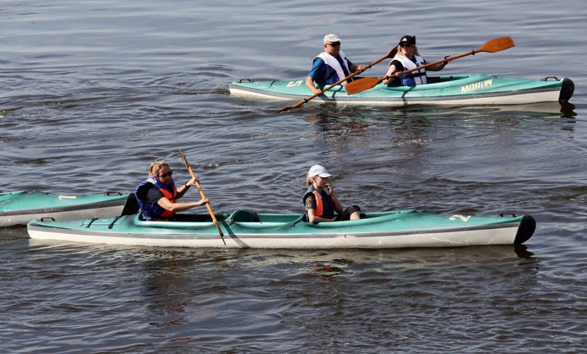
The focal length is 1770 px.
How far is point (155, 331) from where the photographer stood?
15773mm

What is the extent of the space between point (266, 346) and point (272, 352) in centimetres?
23

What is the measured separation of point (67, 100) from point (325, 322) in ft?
64.4

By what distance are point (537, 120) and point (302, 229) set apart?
1037 cm

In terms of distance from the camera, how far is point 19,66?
41531 millimetres

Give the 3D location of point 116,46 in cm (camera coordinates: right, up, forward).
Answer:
(-461, 341, 4622)

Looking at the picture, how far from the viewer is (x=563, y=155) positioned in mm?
24578

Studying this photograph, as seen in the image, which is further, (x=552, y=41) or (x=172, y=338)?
(x=552, y=41)

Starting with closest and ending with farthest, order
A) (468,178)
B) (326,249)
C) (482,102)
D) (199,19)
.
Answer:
(326,249), (468,178), (482,102), (199,19)

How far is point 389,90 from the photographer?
30.7 metres

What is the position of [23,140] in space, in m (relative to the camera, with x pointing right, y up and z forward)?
(-4.46, 0.60, 29.20)

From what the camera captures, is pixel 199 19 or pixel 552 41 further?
pixel 199 19

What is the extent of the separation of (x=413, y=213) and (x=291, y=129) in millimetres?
11075

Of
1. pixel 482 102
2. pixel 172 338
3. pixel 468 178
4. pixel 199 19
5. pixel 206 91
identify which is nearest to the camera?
pixel 172 338

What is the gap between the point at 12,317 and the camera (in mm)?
16656

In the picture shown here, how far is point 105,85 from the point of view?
37000 millimetres

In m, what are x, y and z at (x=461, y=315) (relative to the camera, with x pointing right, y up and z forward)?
(1.48, -1.21, 15.55)

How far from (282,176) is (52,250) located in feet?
16.7

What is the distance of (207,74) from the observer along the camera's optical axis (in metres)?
38.6

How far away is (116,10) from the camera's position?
58.3m

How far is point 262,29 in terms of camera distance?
48.4m

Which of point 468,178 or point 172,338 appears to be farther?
point 468,178

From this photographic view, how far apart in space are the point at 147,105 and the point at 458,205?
43.7ft
